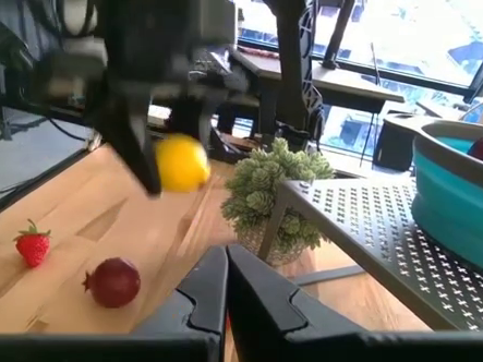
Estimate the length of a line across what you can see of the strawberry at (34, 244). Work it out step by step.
Physical size ~ 3.2 cm
Opposite edges: (21, 235), (47, 253)
Size in pixels = sqrt((47 - 21)**2 + (253 - 235)**2) = 32 px
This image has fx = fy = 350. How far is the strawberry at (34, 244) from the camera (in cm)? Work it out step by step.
Depth = focal length * physical size / size in pixels = 350 * 3.2 / 32 = 35.0 cm
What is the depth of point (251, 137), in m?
0.85
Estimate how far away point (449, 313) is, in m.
0.21
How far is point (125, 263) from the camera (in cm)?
34.3
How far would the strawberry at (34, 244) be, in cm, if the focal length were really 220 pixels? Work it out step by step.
Depth = focal length * physical size / size in pixels = 220 * 3.2 / 32 = 22.0 cm
